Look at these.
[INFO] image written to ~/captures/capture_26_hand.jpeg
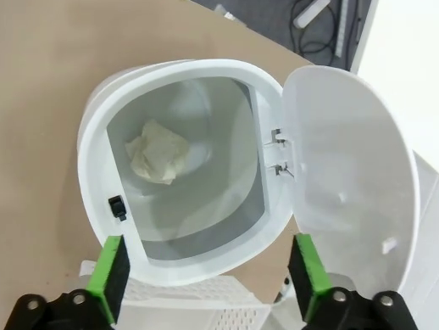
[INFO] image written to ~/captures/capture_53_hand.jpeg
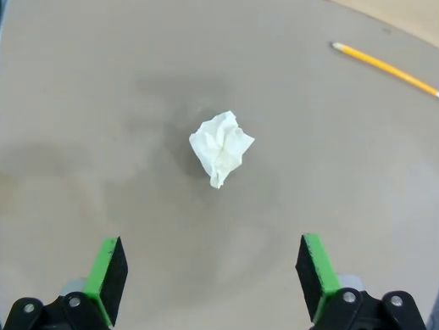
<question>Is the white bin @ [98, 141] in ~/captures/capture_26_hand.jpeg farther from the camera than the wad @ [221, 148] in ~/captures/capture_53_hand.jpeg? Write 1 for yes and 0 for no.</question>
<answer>0</answer>
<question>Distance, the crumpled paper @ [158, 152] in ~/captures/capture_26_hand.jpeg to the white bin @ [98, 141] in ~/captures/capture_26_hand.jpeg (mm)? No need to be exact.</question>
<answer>125</answer>
